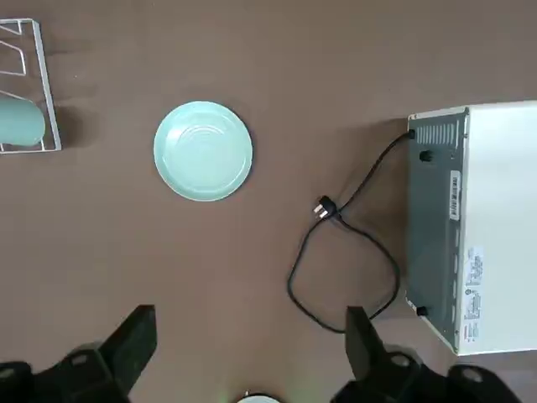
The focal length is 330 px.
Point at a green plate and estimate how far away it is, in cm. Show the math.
Pixel: (203, 151)
Opposite edges: (203, 101), (203, 201)
Size in the image = 201 − 101 = 100 px
True size ≈ 18.7 cm
Distance from the camera = focal length × true size / size in the image = 330 × 18.7 / 100 = 61.7 cm
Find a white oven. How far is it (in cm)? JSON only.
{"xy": [503, 226], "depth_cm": 43.9}
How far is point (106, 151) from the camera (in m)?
0.63
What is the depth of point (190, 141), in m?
0.62
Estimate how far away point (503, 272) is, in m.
0.45
